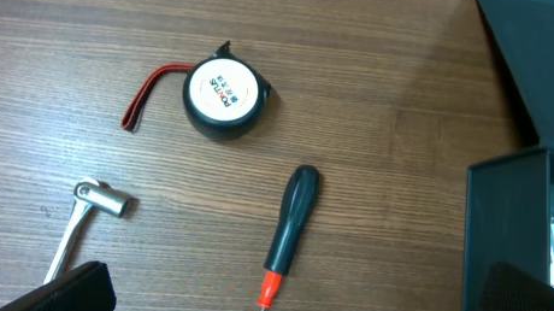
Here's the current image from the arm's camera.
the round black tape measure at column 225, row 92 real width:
0.053 m
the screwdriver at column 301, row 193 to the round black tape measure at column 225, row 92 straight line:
0.085 m
